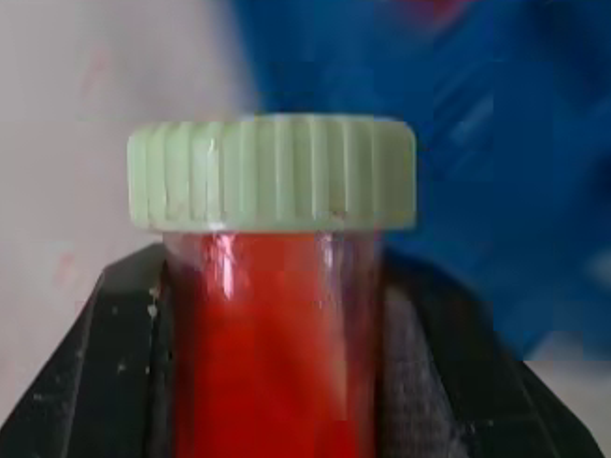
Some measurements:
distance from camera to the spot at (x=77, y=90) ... 16.9cm
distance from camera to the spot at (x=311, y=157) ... 7.9cm
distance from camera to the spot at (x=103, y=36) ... 17.5cm
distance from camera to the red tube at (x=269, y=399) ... 8.2cm
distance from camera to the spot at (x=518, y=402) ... 7.1cm
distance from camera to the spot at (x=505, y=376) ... 7.4cm
